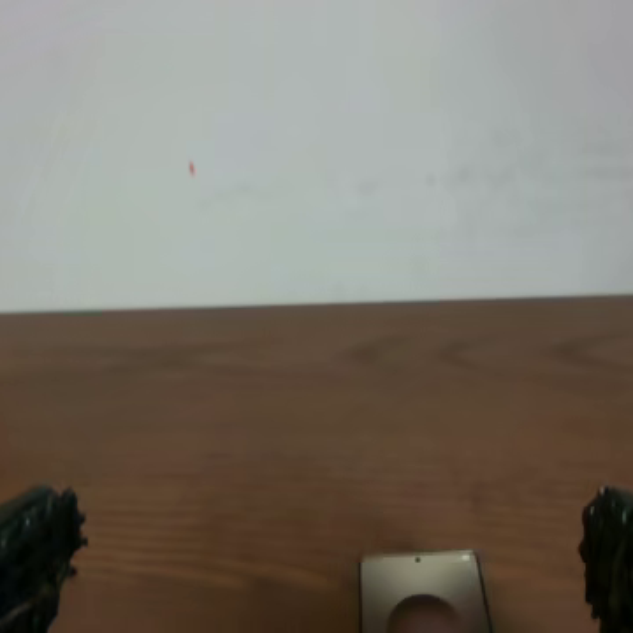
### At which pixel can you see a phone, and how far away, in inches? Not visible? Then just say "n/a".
(424, 595), 13.7 inches

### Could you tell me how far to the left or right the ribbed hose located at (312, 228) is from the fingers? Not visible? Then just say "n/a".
n/a

